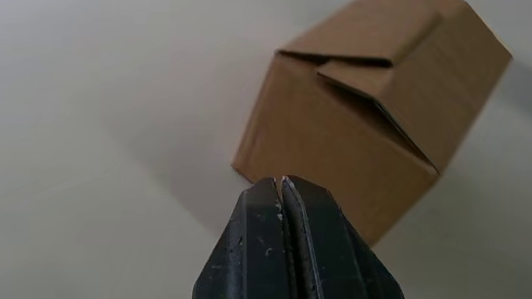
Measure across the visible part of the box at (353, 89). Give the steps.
True size: about 7.1 cm
Endpoints: (283, 47), (455, 150)
Size in pixels = sqrt((455 - 283)^2 + (150 - 47)^2) = 200 px
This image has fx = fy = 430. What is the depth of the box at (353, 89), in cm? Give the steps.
Depth = focal length * true size / size in pixels = 430 * 7.1 / 200 = 15.3 cm
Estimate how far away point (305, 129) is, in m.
0.156
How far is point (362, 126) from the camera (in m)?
0.143
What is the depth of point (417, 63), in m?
0.154
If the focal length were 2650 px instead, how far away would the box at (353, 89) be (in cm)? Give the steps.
Depth = focal length * true size / size in pixels = 2650 * 7.1 / 200 = 94.1 cm
